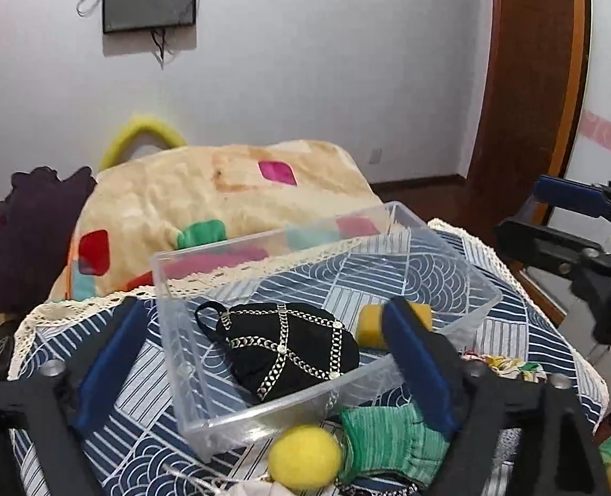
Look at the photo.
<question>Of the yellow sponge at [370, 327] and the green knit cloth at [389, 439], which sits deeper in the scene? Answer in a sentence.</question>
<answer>Of the yellow sponge at [370, 327] and the green knit cloth at [389, 439], the one with the larger depth is the yellow sponge.</answer>
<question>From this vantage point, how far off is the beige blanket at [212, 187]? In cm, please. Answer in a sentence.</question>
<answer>The camera sees the beige blanket at [212, 187] at a depth of 67.7 centimeters.</answer>
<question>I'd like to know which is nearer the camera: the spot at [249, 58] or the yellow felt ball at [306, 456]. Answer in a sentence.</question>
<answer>Comparing the spot at [249, 58] and the yellow felt ball at [306, 456], the smaller distance from the camera belongs to the yellow felt ball at [306, 456].</answer>
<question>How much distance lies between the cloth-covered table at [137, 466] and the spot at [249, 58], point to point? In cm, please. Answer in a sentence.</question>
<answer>Taking depth into account, the cloth-covered table at [137, 466] and the spot at [249, 58] are 151.9 centimeters apart.</answer>
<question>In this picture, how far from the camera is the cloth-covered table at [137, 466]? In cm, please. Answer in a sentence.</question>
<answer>The cloth-covered table at [137, 466] has a depth from the camera of 18.2 centimeters.</answer>
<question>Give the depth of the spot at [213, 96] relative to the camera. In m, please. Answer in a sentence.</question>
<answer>In camera coordinates, the spot at [213, 96] has a depth of 1.337 meters.</answer>
